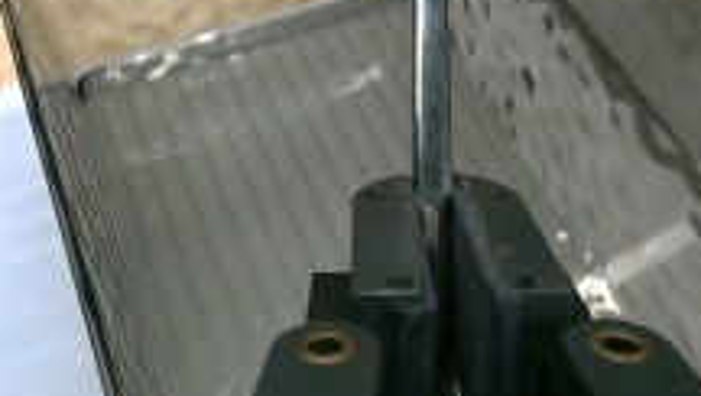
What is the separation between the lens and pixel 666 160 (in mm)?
187

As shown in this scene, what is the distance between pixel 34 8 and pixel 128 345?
0.422 feet

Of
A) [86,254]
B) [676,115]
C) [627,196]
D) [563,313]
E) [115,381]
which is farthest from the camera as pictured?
[676,115]

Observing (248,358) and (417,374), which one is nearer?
(417,374)

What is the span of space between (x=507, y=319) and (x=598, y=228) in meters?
0.173

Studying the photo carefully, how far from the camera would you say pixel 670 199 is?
0.192 metres

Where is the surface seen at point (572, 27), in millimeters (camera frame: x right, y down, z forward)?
(66, -51, 207)

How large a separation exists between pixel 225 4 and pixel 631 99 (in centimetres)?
17.0

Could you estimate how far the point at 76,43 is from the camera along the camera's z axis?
27.4 cm

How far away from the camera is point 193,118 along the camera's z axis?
10.83 inches

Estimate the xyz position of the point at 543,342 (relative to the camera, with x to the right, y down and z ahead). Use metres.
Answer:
(0.020, 0.015, 0.073)

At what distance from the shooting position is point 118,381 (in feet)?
0.464

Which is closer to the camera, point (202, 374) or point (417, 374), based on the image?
point (417, 374)

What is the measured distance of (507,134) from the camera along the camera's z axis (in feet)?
0.881

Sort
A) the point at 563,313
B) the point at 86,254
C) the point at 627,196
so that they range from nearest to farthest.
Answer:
the point at 563,313, the point at 86,254, the point at 627,196

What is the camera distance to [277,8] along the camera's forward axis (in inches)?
11.88

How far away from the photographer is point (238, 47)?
29.4cm

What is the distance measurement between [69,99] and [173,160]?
1.66 inches

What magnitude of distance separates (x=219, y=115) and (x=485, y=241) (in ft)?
0.679

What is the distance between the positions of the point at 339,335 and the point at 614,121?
15.8 centimetres

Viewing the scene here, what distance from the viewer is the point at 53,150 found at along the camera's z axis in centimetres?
18.0

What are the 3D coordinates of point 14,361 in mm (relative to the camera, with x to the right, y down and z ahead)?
(-106, 52, 227)

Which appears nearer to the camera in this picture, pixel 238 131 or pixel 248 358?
pixel 248 358
